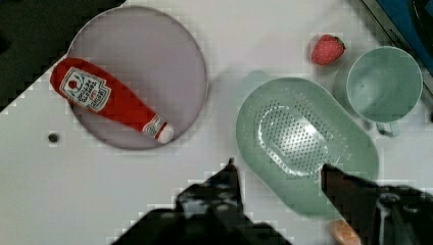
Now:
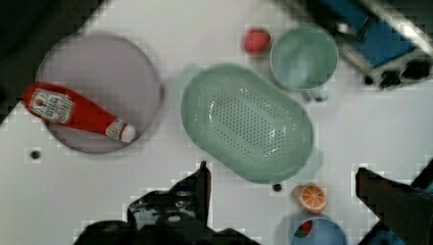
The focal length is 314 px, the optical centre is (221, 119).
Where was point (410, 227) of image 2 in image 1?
on the gripper
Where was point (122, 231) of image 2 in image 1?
on the gripper
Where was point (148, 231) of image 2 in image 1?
on the gripper
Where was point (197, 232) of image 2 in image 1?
on the gripper
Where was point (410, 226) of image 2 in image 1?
on the gripper
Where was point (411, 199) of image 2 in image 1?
on the gripper
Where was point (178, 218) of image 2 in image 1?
on the gripper
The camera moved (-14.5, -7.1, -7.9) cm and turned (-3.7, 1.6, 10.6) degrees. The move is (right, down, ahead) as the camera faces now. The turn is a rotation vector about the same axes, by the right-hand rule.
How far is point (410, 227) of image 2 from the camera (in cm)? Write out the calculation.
Same point in image 1: it moves with the camera, so can't triangulate
Depth by eye ≈ 12.6 cm
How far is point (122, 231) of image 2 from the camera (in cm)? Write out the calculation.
Same point in image 1: it moves with the camera, so can't triangulate
Depth by eye ≈ 9.5 cm
